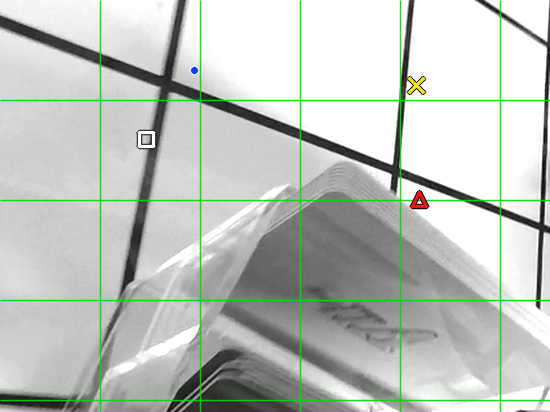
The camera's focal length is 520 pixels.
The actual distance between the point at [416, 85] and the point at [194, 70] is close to 4.1 inches.
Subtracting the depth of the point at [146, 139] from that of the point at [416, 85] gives 2.7 inches.
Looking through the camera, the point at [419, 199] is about 8.6 inches away.
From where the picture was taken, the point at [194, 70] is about 6.8 inches away.
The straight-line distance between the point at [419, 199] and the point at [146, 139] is 4.6 inches.
